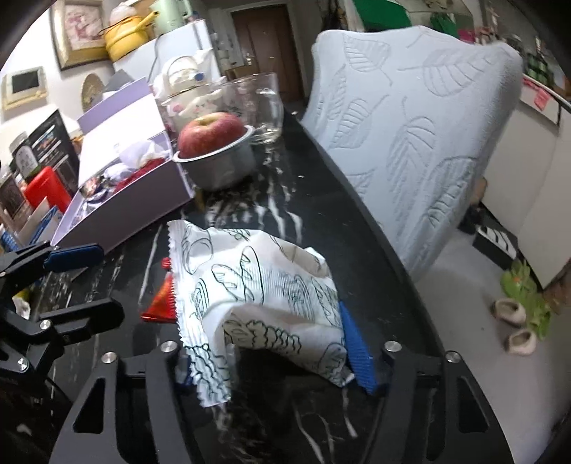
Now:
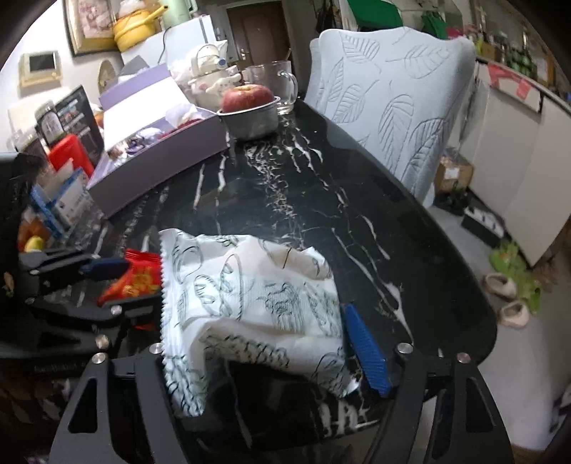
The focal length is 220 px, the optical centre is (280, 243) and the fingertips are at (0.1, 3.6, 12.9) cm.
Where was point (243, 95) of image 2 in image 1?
[199, 135]
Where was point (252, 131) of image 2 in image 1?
[217, 181]
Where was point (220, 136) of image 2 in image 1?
[180, 186]
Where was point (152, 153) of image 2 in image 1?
[107, 208]
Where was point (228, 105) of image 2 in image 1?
[182, 148]
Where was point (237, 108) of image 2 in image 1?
[192, 153]
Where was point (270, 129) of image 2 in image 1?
[241, 174]
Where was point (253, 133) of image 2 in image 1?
[218, 183]
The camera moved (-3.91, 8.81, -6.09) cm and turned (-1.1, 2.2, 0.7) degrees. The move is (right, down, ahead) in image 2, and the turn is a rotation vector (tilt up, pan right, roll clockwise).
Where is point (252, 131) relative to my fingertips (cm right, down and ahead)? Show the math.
Match in image 1: (217, 181)
Lens distortion: significant, but it mostly cancels in the depth
With the camera's turn undone = (217, 181) rotated by (1.1, -2.2, -0.7) degrees = (207, 176)
Disparity in x = 207 - 252 = -45 px
Pixels from centre = 207 - 280 = -73 px
Depth = (focal length · move right - pixels from centre · move ahead) / disparity = (220 · (-3.91) - (-73) · (-6.09)) / (-45) = (-860.2 - 444.57) / (-45) = -1304.77 / (-45) = 29.0 cm
Right of the camera ≈ -4.1 cm
Down from the camera ≈ -16.3 cm
Offset = (right, down, depth) - fingertips = (-4.1, -16.3, 29.0) - (0.1, 3.6, 12.9) = (-4.2, -19.9, 16.1) cm
Between the fingers? no
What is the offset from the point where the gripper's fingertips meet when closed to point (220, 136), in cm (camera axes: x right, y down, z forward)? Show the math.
Match in image 1: (180, 186)
Lens distortion: significant, but it mostly cancels in the depth
With the camera's turn undone = (180, 186) rotated by (1.1, -2.2, -0.7) degrees = (168, 182)
Disparity in x = 168 - 220 = -52 px
Pixels from centre = 168 - 280 = -112 px
Depth = (focal length · move right - pixels from centre · move ahead) / disparity = (220 · (-3.91) - (-112) · (-6.09)) / (-52) = (-860.2 - 682.08) / (-52) = -1542.28 / (-52) = 29.7 cm
Right of the camera ≈ -9.1 cm
Down from the camera ≈ -16.4 cm
Offset = (right, down, depth) - fingertips = (-9.1, -16.4, 29.7) - (0.1, 3.6, 12.9) = (-9.2, -20.0, 16.8) cm
Between the fingers? no
